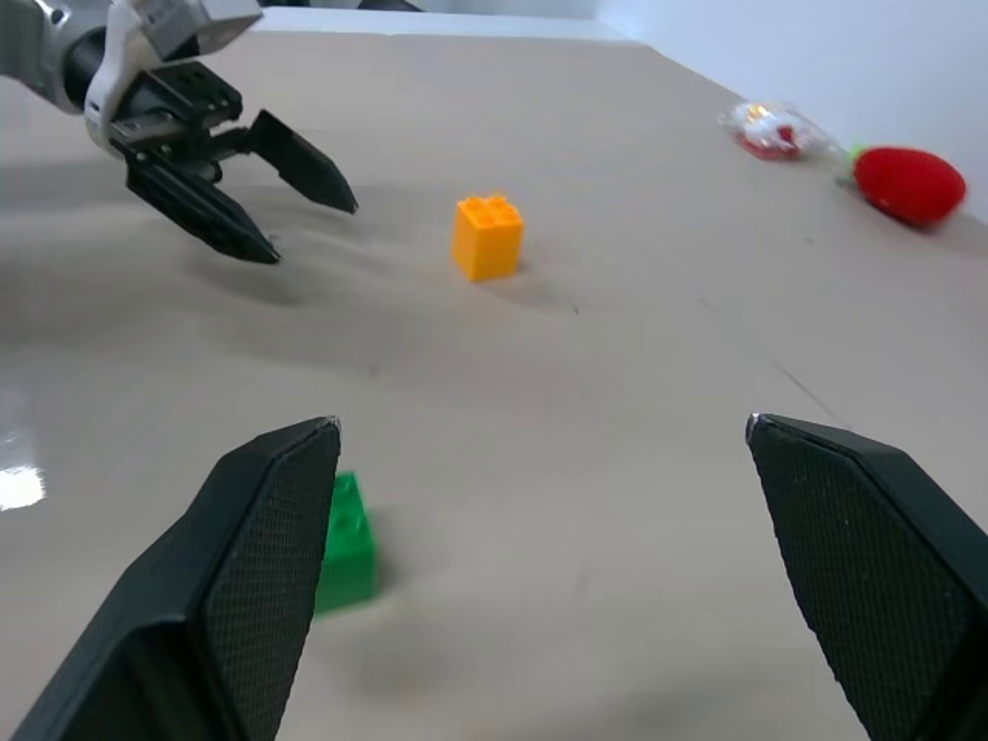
The physical width of the yellow cube comes out to 3.9 cm.
